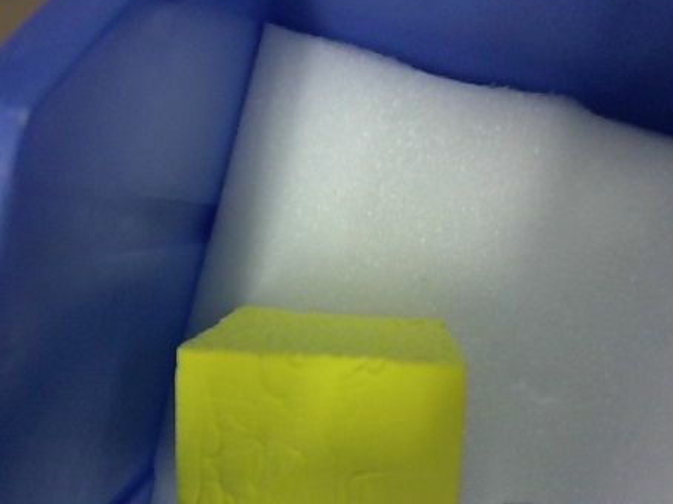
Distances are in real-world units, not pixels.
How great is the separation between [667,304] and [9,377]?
16.2 centimetres

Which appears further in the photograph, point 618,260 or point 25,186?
point 618,260

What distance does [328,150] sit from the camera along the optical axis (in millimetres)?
191

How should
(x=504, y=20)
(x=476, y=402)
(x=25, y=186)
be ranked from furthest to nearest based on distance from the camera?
(x=476, y=402) → (x=504, y=20) → (x=25, y=186)

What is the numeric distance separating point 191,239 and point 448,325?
74mm

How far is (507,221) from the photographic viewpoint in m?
0.19

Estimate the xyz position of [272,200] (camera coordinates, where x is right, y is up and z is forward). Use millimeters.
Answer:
(-18, 14, 193)

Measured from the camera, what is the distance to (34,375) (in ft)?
0.37

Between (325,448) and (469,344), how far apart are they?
0.222 feet

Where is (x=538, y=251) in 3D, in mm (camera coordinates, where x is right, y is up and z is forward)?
(54, 0, 189)

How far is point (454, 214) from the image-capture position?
190mm

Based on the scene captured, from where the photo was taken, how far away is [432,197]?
0.623 ft

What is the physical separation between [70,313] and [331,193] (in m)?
0.09

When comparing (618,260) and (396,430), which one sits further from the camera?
(618,260)

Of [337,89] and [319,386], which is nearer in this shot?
[319,386]

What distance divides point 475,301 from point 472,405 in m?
0.03

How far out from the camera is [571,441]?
19.1 cm

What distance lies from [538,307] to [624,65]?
0.06 m

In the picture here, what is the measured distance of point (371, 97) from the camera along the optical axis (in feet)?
0.62

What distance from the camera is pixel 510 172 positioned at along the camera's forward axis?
188 millimetres

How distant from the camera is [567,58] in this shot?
17.8 centimetres

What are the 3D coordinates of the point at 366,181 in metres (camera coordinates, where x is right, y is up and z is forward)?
(0.008, 0.019, 0.191)

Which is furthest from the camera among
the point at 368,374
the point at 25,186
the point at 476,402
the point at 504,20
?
the point at 476,402
